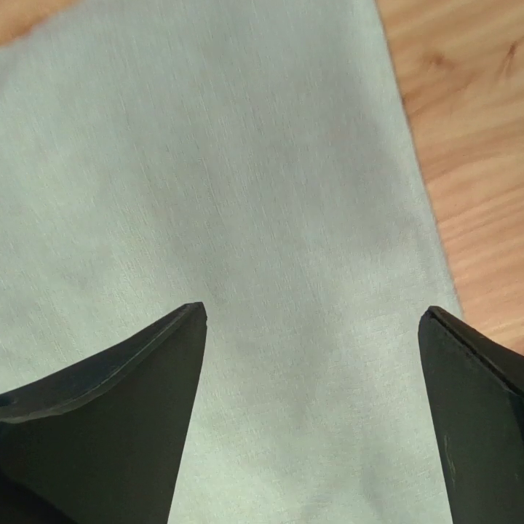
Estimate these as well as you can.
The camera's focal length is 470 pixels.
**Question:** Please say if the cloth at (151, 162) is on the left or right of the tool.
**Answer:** left

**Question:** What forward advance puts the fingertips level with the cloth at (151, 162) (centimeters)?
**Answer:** about 15.3 cm

